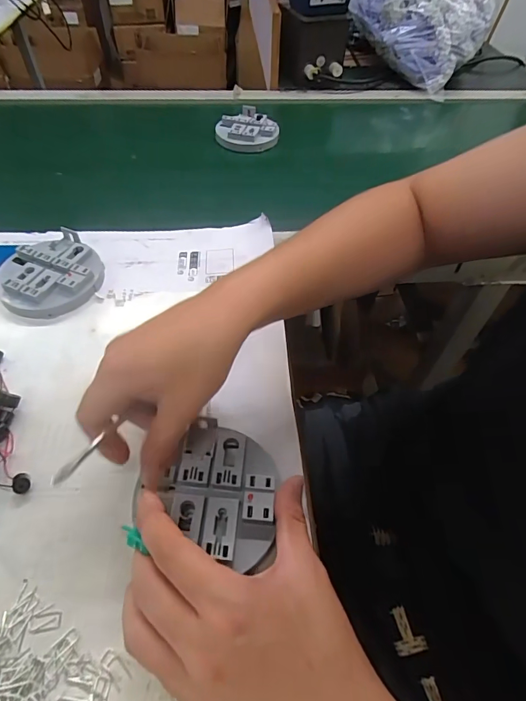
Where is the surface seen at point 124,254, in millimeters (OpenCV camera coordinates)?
(-160, -112, 459)

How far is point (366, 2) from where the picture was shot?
0.782 meters

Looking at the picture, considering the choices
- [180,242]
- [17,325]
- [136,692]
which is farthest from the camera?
[180,242]

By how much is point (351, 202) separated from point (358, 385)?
581mm

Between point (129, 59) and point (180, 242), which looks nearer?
point (180, 242)

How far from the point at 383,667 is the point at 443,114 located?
0.914 meters

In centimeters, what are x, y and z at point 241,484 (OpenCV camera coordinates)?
(-1.6, 9.3, 30.3)

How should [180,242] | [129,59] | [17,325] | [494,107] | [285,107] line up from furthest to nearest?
[129,59] → [494,107] → [285,107] → [180,242] → [17,325]

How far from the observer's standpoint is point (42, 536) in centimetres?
29.4

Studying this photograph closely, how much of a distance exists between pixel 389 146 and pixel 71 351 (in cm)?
86.4

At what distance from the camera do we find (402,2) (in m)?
0.723

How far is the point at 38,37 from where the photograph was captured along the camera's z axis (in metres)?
1.794

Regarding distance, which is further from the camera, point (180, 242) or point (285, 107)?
point (285, 107)

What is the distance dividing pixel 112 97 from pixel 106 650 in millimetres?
818

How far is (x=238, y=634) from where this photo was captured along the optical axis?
215mm

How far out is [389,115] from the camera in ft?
2.665

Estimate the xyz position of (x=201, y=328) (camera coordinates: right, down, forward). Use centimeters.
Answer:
(-4.0, -1.6, 26.8)

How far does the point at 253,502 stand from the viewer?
0.293 metres

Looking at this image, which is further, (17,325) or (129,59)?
(129,59)

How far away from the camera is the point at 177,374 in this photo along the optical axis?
0.871ft

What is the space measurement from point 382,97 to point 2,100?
72.6 centimetres

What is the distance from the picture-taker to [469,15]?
2.400 ft

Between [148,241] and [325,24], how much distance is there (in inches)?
23.76
